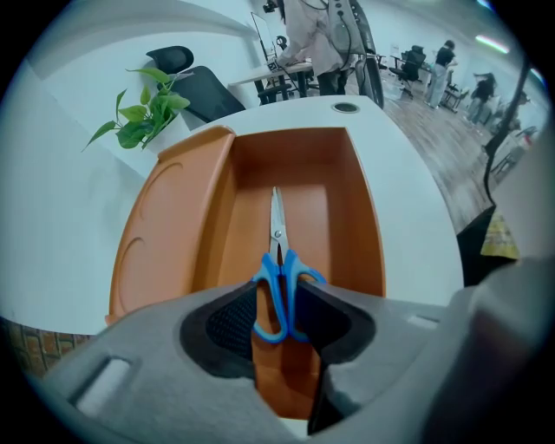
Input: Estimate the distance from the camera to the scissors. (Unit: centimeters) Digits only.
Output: 12.8
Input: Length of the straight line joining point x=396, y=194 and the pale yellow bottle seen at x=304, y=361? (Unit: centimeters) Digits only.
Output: No pale yellow bottle in view.
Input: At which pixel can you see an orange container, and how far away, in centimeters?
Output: x=365, y=226, 8.7 cm
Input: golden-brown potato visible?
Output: No.
